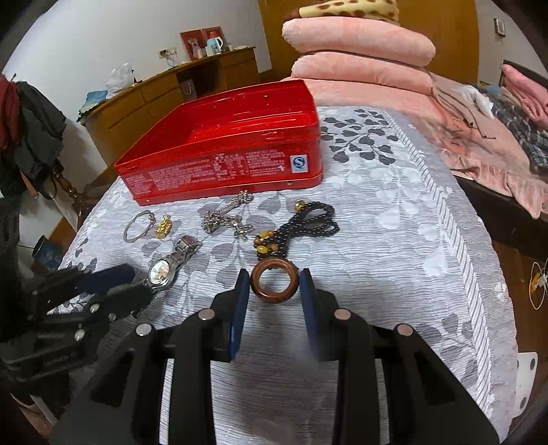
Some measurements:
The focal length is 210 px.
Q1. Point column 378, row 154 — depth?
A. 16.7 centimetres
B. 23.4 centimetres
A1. B

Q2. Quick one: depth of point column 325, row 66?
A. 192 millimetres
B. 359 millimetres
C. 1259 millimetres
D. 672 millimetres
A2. D

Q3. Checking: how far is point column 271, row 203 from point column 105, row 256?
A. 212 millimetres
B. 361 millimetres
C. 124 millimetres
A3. A

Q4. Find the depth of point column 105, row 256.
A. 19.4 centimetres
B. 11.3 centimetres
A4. A

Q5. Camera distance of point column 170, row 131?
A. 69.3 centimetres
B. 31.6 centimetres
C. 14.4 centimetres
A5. B

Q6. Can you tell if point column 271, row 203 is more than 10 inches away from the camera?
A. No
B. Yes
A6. A

